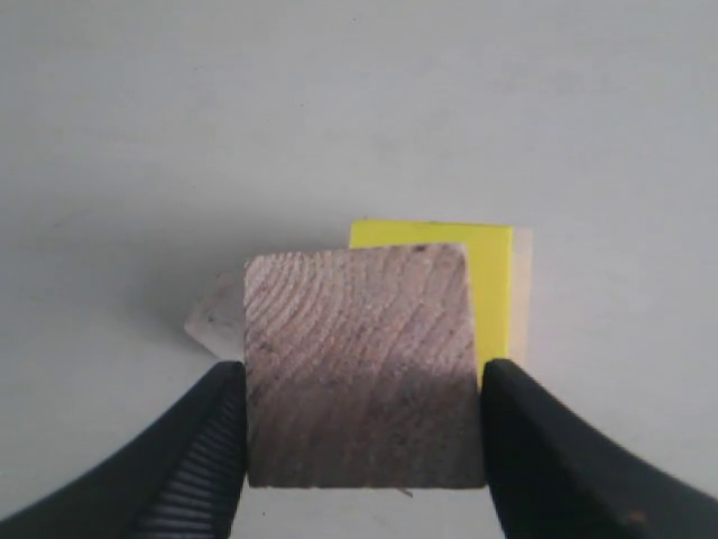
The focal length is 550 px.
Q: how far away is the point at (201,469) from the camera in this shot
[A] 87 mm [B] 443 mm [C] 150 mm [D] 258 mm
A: [A]
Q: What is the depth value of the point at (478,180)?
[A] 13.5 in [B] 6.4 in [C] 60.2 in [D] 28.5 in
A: [A]
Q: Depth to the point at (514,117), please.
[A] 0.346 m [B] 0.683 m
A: [A]
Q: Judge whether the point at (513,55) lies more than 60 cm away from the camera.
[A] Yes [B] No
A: [B]
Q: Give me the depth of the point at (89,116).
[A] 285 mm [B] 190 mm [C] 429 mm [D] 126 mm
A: [C]
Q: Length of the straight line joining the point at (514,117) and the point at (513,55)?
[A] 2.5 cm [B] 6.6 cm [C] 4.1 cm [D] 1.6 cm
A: [C]
